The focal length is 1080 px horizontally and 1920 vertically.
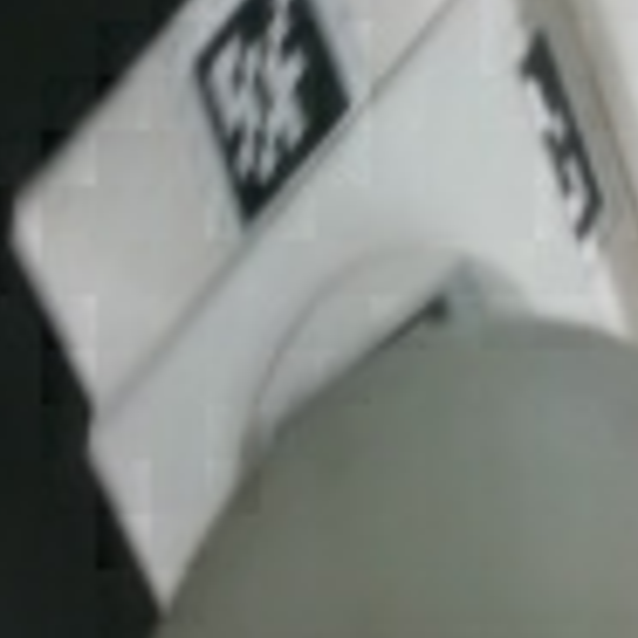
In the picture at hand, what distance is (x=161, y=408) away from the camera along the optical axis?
0.427 feet

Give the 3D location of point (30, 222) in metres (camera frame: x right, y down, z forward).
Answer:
(-0.047, -0.009, 0.183)

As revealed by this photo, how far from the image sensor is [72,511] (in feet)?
0.650

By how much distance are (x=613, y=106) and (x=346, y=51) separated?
4.2 cm

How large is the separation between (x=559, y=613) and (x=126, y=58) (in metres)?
0.133

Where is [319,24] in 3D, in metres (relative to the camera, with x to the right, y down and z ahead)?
(0.000, -0.026, 0.171)

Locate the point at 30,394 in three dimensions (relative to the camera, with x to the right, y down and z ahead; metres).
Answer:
(-0.051, 0.008, 0.195)

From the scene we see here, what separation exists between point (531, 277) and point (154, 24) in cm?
8.2

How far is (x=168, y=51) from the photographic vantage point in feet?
0.585

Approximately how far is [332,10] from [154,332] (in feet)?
0.135

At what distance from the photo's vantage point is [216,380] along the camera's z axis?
130 millimetres

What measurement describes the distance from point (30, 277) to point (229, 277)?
74 mm

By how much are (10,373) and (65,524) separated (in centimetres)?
1.8

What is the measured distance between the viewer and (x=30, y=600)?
20.0 cm

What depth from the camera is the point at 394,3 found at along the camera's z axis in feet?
0.556

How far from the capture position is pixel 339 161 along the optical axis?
0.417ft

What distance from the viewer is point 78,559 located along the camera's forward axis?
0.199 m

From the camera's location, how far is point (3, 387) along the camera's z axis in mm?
195
